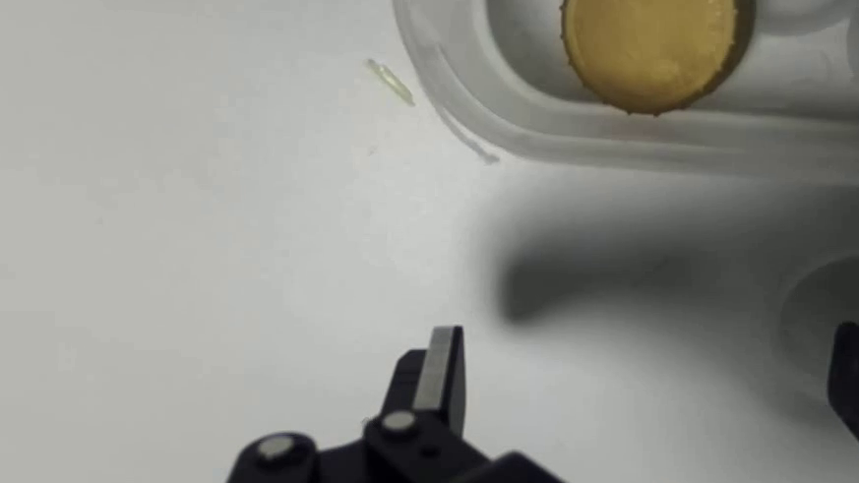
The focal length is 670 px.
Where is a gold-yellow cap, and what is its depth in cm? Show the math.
Position in the image: (650, 20)
Opposite edges: (561, 16), (755, 16)
Span in the image = 755 - 561 = 194 px
Actual span ≈ 3.9 cm
Depth = focal length * actual span / span in the image = 670 * 3.9 / 194 = 13.5 cm
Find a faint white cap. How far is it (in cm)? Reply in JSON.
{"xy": [857, 295], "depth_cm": 16.6}
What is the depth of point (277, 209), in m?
0.183
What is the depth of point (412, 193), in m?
0.175
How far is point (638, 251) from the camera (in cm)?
17.1
